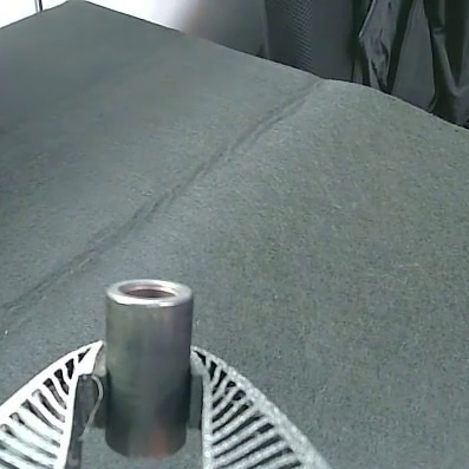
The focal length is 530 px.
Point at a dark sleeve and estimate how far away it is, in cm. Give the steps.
Pixel: (150, 356)
Edge pixels: (144, 457), (158, 281)
Span in the image = √((158 - 144)² + (457 - 281)²) = 177 px
True span ≈ 4.1 cm
Depth = focal length × true span / span in the image = 530 × 4.1 / 177 = 12.3 cm
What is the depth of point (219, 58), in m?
0.484
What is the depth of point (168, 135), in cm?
39.7
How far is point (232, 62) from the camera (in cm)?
47.8
